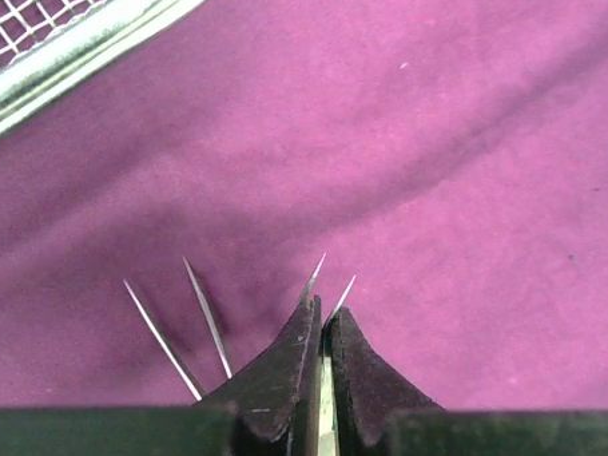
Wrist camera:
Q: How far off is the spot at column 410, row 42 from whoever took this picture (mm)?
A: Close to 150 mm.
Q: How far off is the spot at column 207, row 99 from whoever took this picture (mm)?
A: Close to 140 mm.
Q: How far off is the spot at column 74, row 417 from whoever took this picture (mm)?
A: Close to 34 mm.
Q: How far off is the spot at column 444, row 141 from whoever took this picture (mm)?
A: Close to 163 mm.
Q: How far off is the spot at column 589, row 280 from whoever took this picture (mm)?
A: Close to 206 mm.
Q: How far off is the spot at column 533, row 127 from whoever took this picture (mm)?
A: Close to 173 mm.
